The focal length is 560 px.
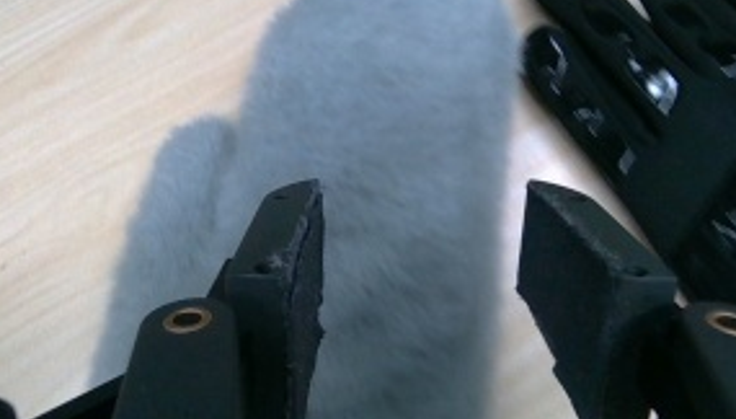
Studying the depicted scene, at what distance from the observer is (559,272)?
3.53 inches

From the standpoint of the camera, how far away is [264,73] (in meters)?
0.194

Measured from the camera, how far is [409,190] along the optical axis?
16.5 cm

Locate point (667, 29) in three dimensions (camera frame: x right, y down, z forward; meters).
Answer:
(0.093, -0.056, 0.171)

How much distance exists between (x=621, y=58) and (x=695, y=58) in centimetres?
2.1

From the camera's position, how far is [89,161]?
189mm

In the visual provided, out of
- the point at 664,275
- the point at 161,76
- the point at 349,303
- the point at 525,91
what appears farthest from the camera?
the point at 161,76

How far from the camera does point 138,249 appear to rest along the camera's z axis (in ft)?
0.568

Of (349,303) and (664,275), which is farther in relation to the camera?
(349,303)

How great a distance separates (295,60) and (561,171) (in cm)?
9.5

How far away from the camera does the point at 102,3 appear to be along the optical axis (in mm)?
221

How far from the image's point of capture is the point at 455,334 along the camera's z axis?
150mm

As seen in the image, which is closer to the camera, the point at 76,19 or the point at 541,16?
the point at 541,16

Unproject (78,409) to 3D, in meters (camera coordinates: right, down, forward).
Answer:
(-0.034, 0.023, 0.066)

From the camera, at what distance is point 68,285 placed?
171 mm

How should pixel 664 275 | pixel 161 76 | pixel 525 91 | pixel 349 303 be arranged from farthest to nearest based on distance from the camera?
pixel 161 76, pixel 525 91, pixel 349 303, pixel 664 275

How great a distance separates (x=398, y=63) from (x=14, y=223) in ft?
0.445

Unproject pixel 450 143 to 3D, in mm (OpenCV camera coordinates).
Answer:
(25, -20, 171)

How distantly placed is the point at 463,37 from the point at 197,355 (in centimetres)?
15.1

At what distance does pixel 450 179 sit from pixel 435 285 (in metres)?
0.032

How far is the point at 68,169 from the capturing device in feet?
0.620

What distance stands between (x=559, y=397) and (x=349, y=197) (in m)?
0.078

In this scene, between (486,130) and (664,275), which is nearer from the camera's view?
(664,275)
